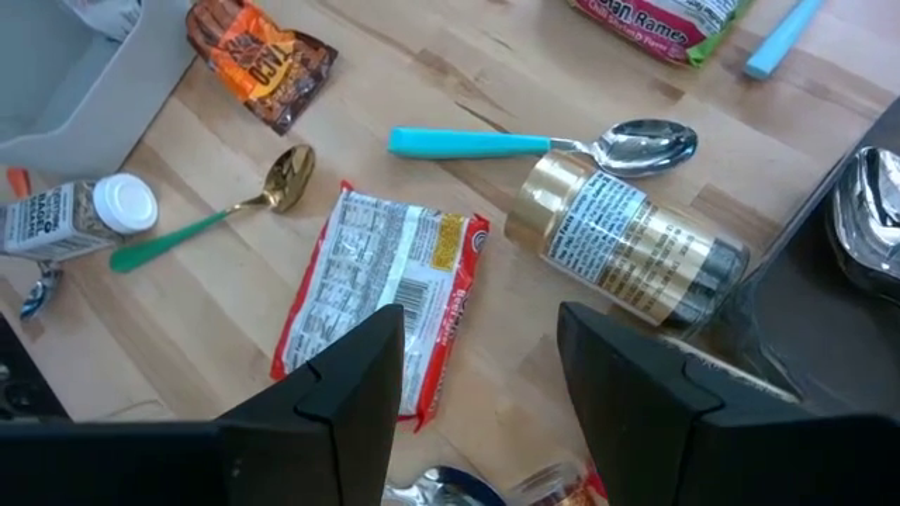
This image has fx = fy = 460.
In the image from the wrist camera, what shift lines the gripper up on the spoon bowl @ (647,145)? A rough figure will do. 11 centimeters to the right, 2 centimeters up.
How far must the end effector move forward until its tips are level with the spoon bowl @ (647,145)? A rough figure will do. 18 centimeters.
